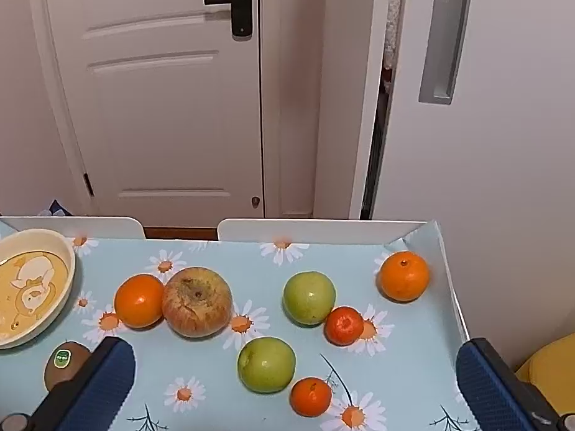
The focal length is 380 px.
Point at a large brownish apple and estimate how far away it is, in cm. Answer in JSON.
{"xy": [197, 304], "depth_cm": 34.9}
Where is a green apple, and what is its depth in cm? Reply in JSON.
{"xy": [266, 363], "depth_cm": 31.4}
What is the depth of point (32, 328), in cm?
33.2
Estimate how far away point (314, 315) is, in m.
0.375
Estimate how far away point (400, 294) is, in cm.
40.5
